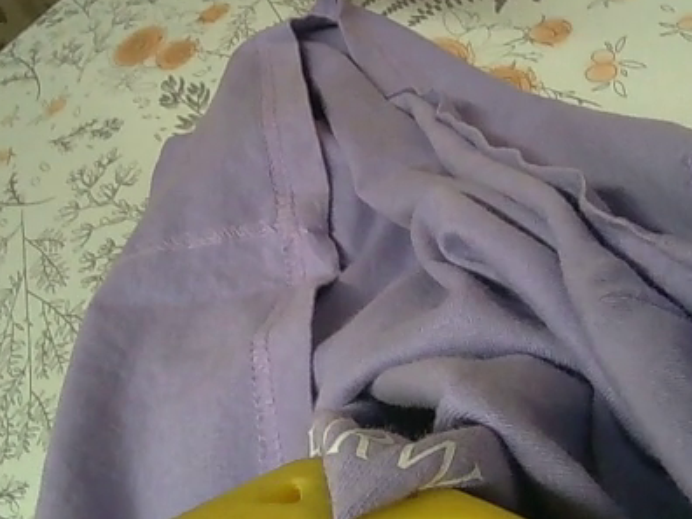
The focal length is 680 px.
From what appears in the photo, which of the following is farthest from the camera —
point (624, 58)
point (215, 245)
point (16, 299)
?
point (16, 299)

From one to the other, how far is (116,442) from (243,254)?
0.257 feet

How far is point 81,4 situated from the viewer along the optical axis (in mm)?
514

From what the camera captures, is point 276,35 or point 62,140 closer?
point 276,35

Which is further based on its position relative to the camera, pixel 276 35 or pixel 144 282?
pixel 276 35

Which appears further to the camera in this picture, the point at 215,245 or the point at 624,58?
the point at 624,58

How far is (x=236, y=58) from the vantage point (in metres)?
0.340

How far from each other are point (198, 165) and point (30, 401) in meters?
0.129

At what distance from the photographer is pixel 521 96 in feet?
0.866

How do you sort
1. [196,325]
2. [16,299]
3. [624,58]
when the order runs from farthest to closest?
[16,299] → [624,58] → [196,325]

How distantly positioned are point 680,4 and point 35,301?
1.086 ft

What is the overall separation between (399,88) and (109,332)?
0.163 m

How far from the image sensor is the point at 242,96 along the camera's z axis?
12.25 inches

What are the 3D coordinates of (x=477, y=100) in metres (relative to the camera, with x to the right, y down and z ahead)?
(0.054, -0.065, 0.277)

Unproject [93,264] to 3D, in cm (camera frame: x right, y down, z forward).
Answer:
(-12.5, 0.2, 33.3)

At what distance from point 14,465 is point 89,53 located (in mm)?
294

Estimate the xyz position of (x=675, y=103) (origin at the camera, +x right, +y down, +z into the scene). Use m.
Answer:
(0.130, -0.061, 0.269)

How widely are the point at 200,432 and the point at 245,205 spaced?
0.095 meters

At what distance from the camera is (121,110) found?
0.405m

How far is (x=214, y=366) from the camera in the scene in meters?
0.218

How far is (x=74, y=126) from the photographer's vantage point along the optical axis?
414 millimetres

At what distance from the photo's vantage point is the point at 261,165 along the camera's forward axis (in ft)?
0.907

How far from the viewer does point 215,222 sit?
26.1 centimetres
